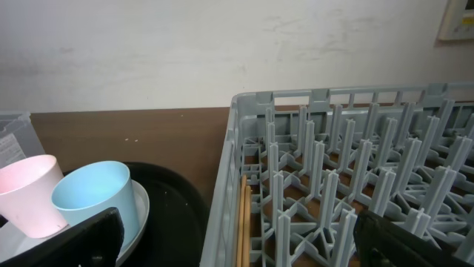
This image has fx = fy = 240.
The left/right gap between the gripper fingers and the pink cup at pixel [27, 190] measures 22.9 cm left.
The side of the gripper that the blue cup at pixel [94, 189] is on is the left.
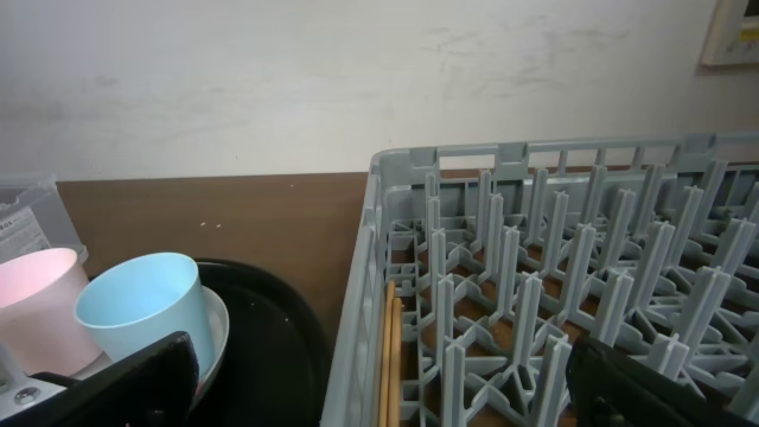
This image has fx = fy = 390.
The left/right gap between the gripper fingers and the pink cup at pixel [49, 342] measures 23.6 cm left.
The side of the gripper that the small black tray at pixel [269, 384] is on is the left.
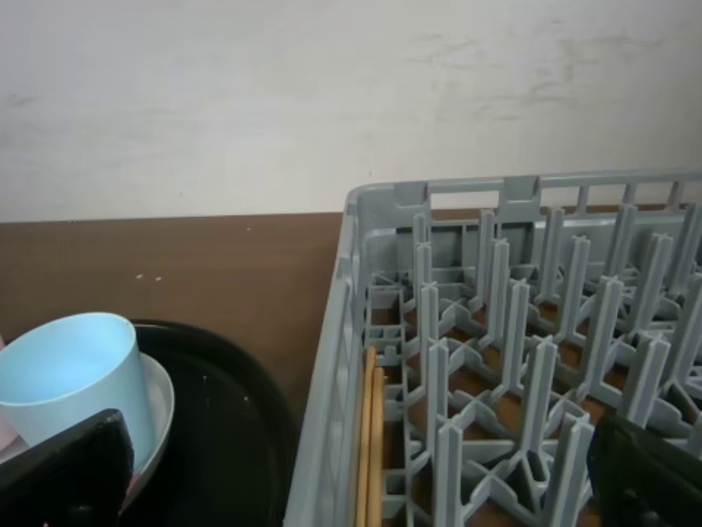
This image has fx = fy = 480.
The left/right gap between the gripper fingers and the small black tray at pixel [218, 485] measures 8.1 cm left.
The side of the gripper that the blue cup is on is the left.
